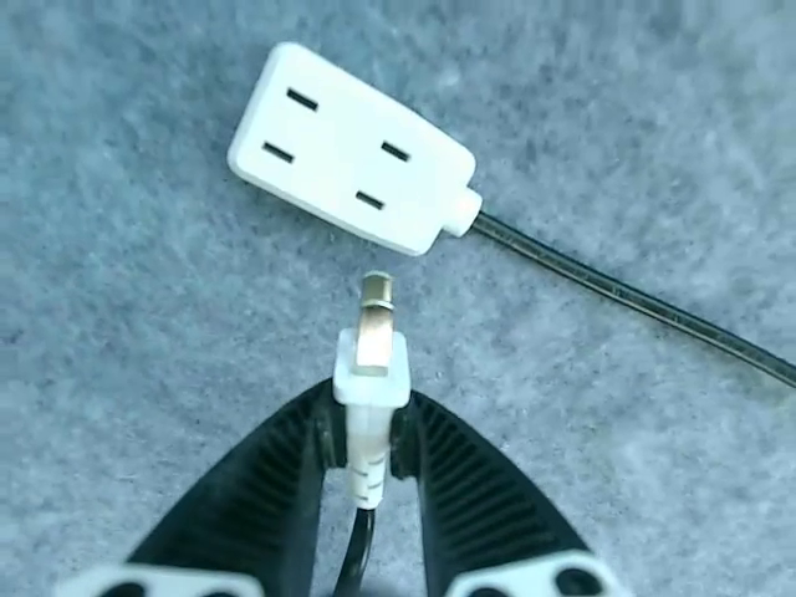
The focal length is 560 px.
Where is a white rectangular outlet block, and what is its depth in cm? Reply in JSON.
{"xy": [350, 151], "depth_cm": 11.8}
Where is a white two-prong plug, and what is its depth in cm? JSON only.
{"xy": [370, 374], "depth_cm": 11.4}
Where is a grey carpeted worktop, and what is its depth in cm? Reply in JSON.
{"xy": [124, 374], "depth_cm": 15.8}
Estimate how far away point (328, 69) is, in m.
0.113
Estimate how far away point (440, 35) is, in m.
0.129
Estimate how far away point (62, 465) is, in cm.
16.7
